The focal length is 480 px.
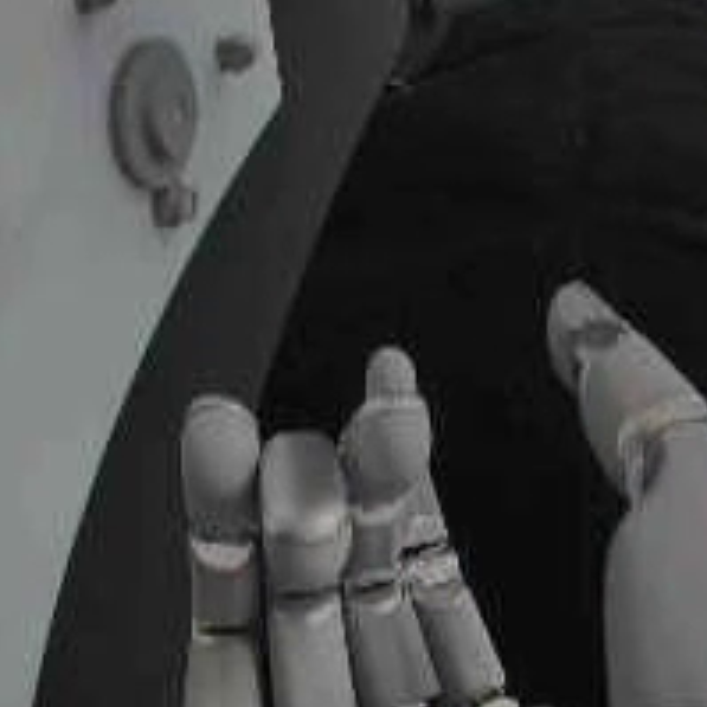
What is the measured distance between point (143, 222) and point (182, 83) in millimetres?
60

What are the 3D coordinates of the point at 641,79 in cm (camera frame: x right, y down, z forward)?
(75.9, -66.4, 113.2)

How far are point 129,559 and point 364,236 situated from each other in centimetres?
72.4

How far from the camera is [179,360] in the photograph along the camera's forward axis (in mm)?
326

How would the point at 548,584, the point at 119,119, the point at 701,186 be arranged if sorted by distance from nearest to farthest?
the point at 119,119 → the point at 548,584 → the point at 701,186

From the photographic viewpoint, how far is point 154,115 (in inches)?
9.03

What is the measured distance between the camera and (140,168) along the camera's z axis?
0.235 metres

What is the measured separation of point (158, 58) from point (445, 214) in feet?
2.484

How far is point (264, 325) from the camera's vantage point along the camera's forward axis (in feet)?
1.497

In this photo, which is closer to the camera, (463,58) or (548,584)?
(548,584)

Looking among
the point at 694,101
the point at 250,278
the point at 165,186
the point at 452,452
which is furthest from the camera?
the point at 694,101

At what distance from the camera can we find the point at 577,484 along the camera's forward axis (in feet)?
2.095

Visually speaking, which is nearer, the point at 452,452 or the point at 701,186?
the point at 452,452

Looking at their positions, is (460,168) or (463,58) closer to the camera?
(460,168)

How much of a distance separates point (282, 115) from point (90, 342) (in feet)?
0.820

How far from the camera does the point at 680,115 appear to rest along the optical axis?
104.4cm

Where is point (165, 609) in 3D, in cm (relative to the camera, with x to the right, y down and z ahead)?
(-14.1, 13.6, 31.9)

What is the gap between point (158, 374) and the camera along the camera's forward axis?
303 millimetres

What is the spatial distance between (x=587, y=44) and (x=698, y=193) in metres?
0.573

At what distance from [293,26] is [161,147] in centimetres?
21.3

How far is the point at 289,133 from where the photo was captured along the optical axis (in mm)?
438

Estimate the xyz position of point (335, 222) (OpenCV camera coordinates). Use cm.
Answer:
(-4.0, -20.6, 96.2)

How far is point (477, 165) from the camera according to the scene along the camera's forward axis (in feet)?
3.242
